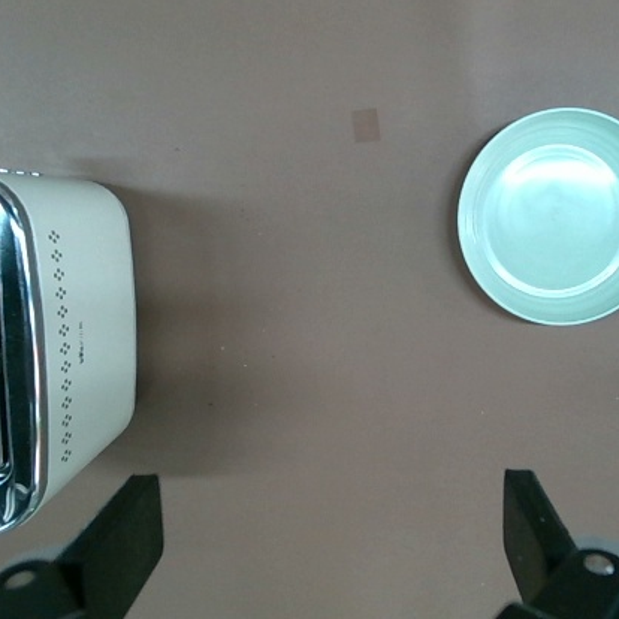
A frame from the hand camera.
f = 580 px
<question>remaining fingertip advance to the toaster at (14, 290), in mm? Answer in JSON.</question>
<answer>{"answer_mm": 204}</answer>
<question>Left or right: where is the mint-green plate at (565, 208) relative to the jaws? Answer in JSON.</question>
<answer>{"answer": "right"}</answer>
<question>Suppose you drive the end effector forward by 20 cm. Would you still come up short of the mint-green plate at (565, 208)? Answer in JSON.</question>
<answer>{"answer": true}</answer>
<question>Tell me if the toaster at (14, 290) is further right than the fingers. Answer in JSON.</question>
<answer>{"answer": false}</answer>
